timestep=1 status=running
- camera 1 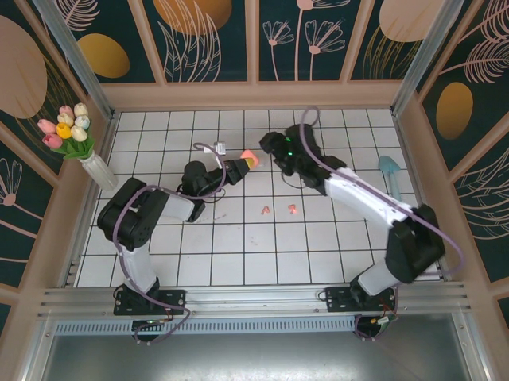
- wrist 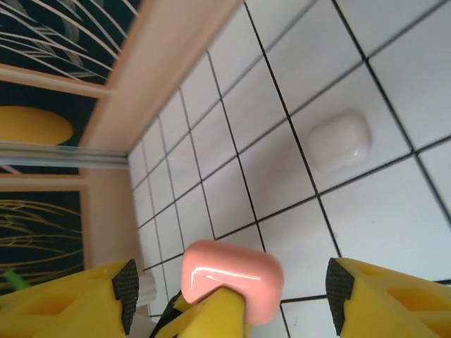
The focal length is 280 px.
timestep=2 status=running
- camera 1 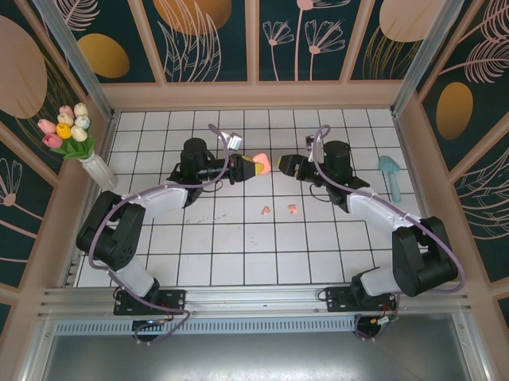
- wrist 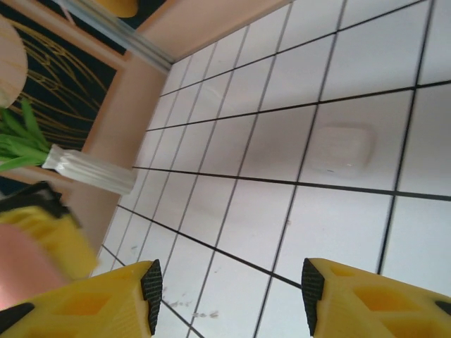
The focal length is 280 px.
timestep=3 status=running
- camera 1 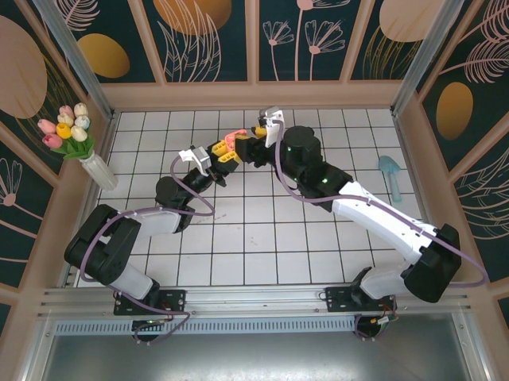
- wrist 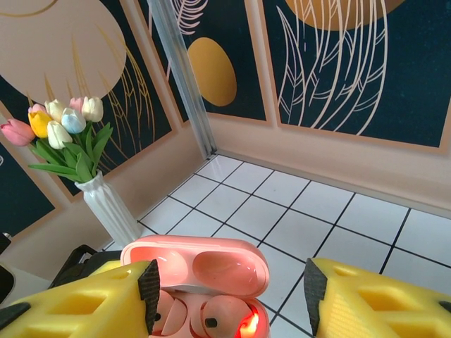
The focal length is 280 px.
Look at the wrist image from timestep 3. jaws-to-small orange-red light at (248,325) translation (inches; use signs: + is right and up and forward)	(0, -1, 0)
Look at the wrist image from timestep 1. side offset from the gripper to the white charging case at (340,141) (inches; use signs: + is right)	4
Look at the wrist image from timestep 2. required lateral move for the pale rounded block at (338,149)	right
